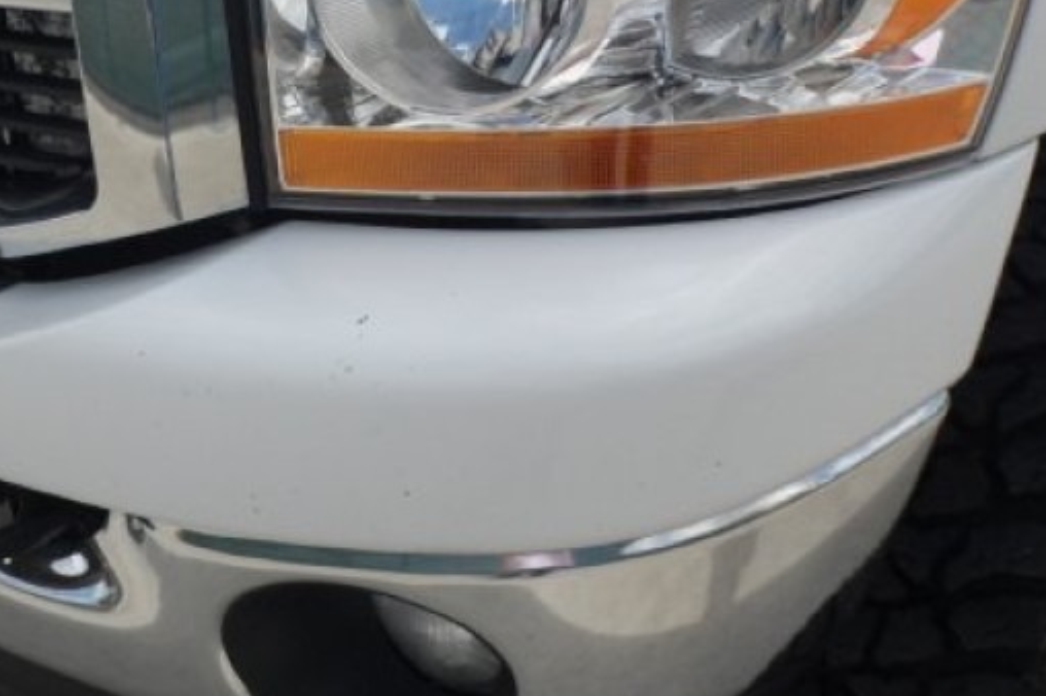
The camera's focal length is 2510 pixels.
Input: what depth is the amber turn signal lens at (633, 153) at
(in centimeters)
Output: The amber turn signal lens at (633, 153) sits about 147 centimeters away.
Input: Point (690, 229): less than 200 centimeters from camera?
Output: Yes.
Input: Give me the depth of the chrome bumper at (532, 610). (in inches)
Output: 58 inches from the camera.
